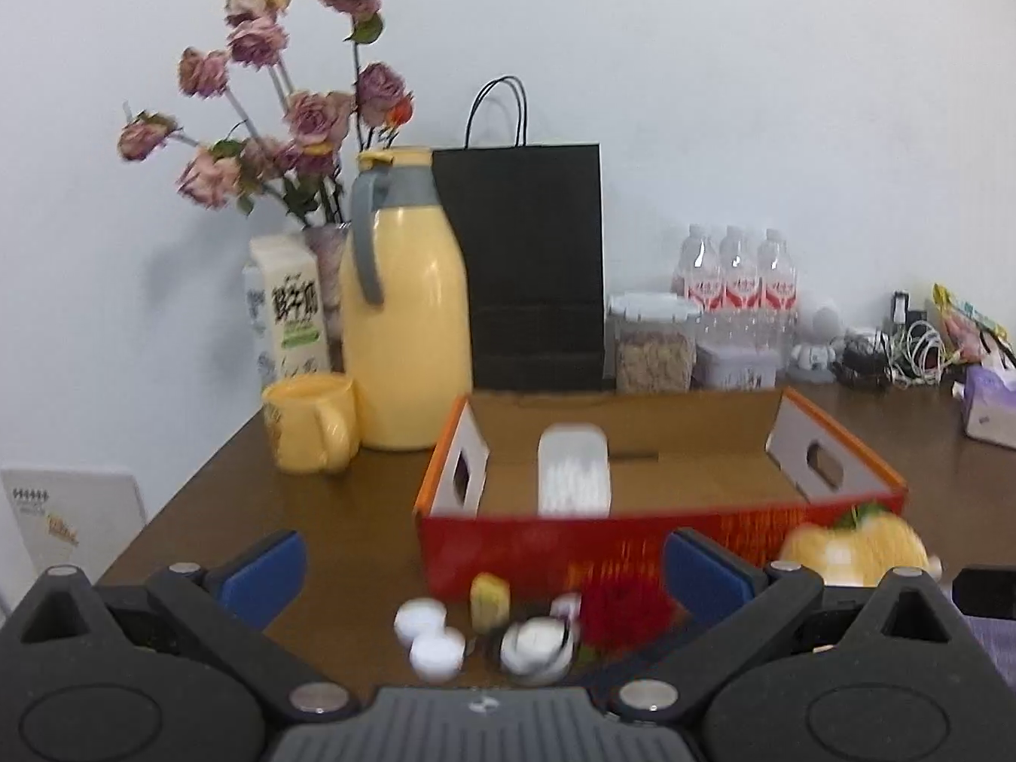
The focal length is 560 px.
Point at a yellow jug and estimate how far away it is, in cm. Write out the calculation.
Position in the image: (407, 355)
Edges: (396, 149), (412, 449)
Apparent size = √((412 − 396)² + (449 − 149)²) = 300 px
Physical size ≈ 31.1 cm
Depth = focal length × physical size / apparent size = 560 × 31.1 / 300 = 58.1 cm
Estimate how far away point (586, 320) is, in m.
0.692
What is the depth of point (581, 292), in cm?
68.2
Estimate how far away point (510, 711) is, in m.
0.057
